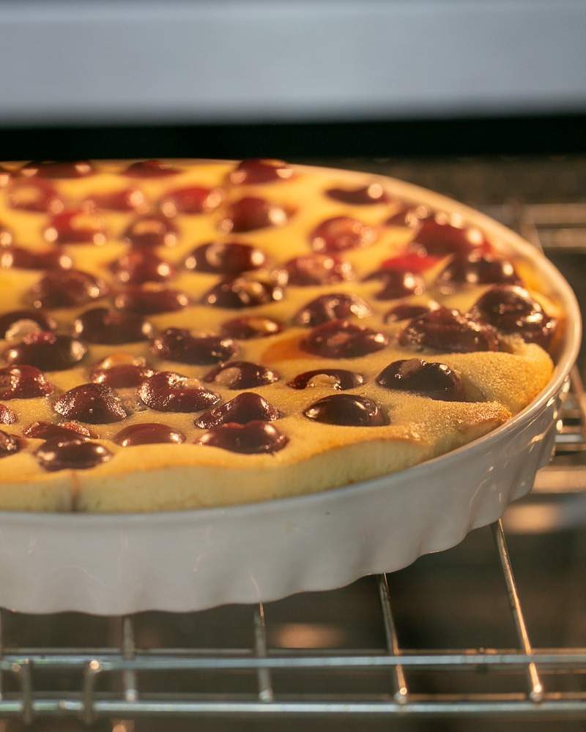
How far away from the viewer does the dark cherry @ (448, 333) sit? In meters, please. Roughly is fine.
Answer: 0.44 meters or so.
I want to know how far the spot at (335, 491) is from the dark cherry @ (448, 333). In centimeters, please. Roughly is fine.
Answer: ~7 centimeters
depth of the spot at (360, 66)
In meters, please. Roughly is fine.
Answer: Roughly 0.34 meters.
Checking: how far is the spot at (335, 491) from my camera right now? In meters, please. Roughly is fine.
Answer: About 0.39 meters.
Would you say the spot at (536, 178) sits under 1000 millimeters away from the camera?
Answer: Yes
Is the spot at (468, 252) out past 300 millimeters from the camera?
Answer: Yes
